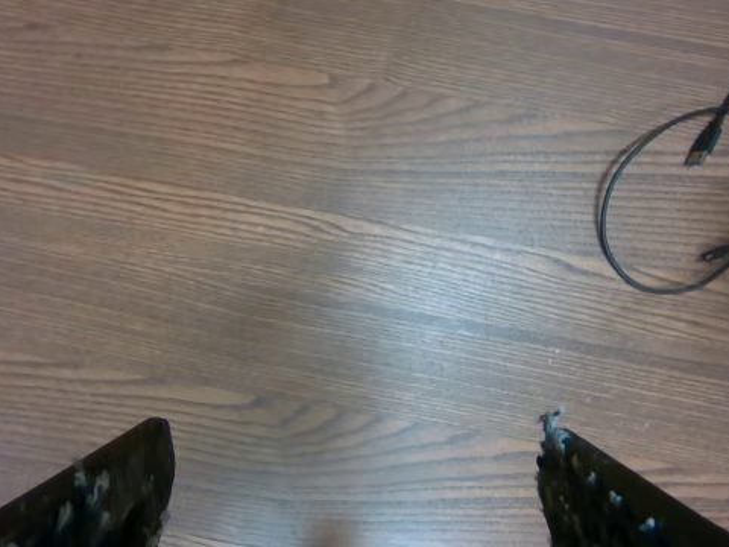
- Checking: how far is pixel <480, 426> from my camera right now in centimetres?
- Roughly 41.5 cm
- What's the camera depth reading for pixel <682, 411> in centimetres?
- Roughly 41.9 cm
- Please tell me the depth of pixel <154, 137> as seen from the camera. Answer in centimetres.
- Roughly 43.0 cm
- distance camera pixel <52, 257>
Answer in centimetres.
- Roughly 42.0 cm
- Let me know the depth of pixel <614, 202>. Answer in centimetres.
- Roughly 43.3 cm
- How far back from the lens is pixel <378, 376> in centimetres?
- Roughly 41.7 cm
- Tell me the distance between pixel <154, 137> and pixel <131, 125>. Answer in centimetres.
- Roughly 2.3 cm
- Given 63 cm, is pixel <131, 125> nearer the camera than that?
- Yes
